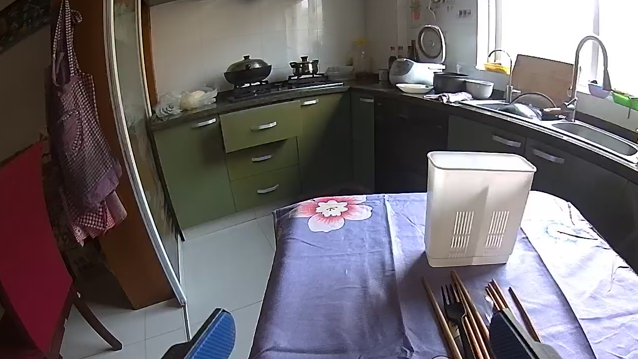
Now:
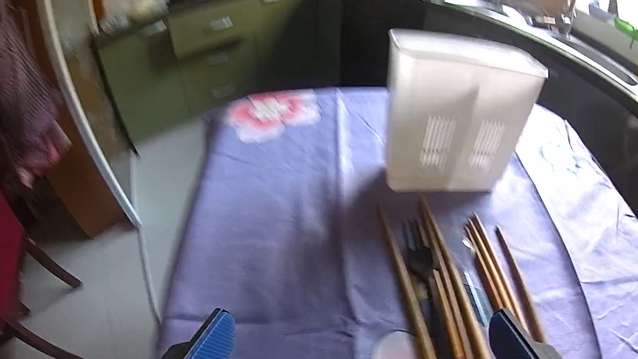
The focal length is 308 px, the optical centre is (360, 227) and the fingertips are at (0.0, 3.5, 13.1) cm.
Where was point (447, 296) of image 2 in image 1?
[474, 332]
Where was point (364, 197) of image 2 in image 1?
[411, 272]
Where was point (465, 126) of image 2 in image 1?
[481, 216]
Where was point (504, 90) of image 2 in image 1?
[506, 186]
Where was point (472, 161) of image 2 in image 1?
[487, 241]
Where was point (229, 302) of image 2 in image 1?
[316, 341]
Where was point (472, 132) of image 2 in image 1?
[486, 220]
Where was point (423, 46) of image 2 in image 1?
[450, 162]
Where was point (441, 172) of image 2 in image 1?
[466, 252]
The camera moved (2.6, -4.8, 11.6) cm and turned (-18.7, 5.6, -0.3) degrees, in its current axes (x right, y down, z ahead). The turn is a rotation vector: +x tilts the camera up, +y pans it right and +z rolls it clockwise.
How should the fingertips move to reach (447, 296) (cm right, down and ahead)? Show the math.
Match in image 1: (474, 332)
Lens distortion: too large to triangulate
Estimated depth ≈ 25.6 cm
Right of the camera ≈ 7.5 cm
Down from the camera ≈ 6.0 cm
Offset = (right, down, depth) − fingertips = (7.5, 6.0, 25.6) − (0.0, 3.5, 13.1) = (7.5, 2.5, 12.5) cm
Is that point where the fingertips would close? no
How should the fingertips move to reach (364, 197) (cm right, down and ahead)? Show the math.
Match in image 1: (411, 272)
Lens distortion: small
Without the rotation = (411, 272) rotated by (18.7, -5.6, 0.3) degrees = (380, 171)
Disparity in y = 171 − 197 = -26 px
Pixels from centre = 171 − 227 = -56 px
Depth = (focal length × move down − pixels from centre × move ahead) / disparity = (308 × (-4.8) − (-56) × 11.6) / (-26) = (-1478.4 − (-649.6)) / (-26) = -828.8 / (-26) = 31.9 cm
Right of the camera = (x − centre x) × depth / focal length = (364 − 360) × 31.9 / 308 = 0.4 cm
Down from the camera = (y − centre y) × depth / focal length = (197 − 227) × 31.9 / 308 = -3.1 cm
Offset = (right, down, depth) − fingertips = (0.4, -3.1, 31.9) − (0.0, 3.5, 13.1) = (0.4, -6.6, 18.8) cm
Is that point where the fingertips would close? no
